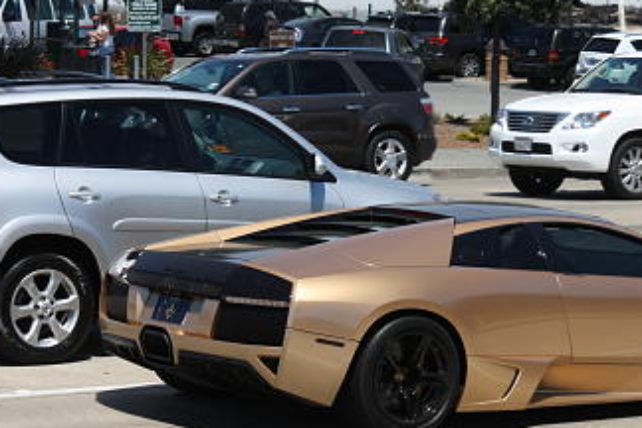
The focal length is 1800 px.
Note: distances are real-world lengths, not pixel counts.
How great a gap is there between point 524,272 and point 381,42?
103ft

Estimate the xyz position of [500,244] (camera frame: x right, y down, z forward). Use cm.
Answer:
(97, 17, 970)

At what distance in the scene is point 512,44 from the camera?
5348 cm

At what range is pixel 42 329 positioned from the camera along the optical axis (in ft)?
37.3

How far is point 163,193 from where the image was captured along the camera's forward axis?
1168 centimetres

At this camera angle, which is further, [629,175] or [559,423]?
[629,175]

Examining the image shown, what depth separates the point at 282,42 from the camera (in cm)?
4481

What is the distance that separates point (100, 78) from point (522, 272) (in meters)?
4.08

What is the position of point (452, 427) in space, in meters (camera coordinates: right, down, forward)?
(0.72, 1.16, 9.78)

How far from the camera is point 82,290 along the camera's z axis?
1143cm

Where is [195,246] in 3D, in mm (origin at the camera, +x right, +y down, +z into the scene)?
(-689, 179, 9909)

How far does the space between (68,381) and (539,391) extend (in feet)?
9.89

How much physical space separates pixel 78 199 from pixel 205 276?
2344 mm

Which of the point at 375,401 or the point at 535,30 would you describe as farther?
the point at 535,30

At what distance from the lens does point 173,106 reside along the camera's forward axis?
39.4 ft

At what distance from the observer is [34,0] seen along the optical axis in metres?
45.6

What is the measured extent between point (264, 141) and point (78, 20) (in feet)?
114

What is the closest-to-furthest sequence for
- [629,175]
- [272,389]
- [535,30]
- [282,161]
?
[272,389] → [282,161] → [629,175] → [535,30]

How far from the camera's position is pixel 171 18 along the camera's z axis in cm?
5842

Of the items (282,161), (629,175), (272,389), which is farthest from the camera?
(629,175)

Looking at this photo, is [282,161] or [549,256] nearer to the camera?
[549,256]

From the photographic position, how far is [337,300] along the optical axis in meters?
8.95

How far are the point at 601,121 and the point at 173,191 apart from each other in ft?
41.1
